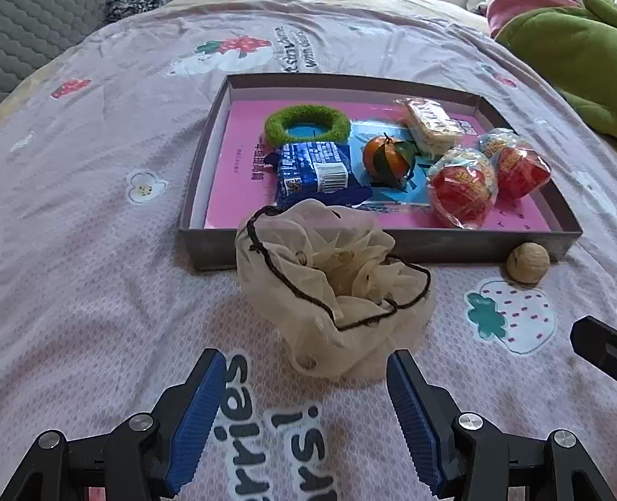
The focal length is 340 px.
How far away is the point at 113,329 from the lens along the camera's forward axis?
0.534ft

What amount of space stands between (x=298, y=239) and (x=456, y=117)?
0.31 m

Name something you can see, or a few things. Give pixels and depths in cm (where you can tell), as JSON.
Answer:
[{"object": "blue snack pack", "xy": [311, 170], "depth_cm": 22.4}, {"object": "tangerine", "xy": [388, 157], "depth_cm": 23.4}, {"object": "shallow grey box", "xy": [297, 244], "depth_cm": 14.4}, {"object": "beige mesh drawstring bag", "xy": [336, 288]}, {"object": "walnut", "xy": [528, 263], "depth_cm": 19.3}, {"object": "green ring", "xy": [307, 121]}]

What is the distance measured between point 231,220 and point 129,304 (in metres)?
0.09

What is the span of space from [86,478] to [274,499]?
0.303ft

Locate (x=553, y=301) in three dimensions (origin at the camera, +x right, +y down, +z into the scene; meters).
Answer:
(0.177, 0.034, 0.193)

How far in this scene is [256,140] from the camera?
287mm

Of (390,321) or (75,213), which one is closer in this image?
(390,321)

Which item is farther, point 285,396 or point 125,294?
point 125,294

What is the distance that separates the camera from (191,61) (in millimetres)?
403

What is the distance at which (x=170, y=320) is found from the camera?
173 mm

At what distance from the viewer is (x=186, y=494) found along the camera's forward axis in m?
0.12

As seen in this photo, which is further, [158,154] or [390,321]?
[158,154]

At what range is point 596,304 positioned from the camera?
0.20m

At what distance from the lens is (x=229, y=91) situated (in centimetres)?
32.0

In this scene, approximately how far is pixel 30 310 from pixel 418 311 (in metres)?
0.24

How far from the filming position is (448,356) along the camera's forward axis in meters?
0.16

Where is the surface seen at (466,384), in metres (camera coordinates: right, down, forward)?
(0.083, 0.070, 0.153)
